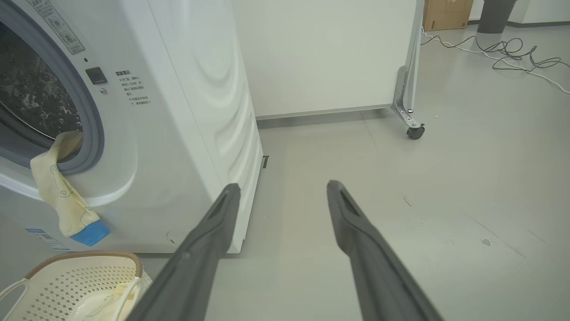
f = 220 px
Query: What is the depth value of the caster located at 414,132? (in m) Answer in a sentence.
Result: The caster located at 414,132 sits 0.854 m from the camera.
Query: Is the separation between pixel 510,67 and the camera under 0.9 m? True or false?
Result: False.
Query: What's the range from the camera to pixel 71,273? (in m) Answer in a sentence.
Result: Along the camera's viewing axis, pixel 71,273 is 0.489 m out.
Query: Which lies at a shorter distance from the camera: pixel 202,146 or pixel 462,88? Answer in a sentence.
Result: Of pixel 202,146 and pixel 462,88, the shallower in depth is pixel 202,146.
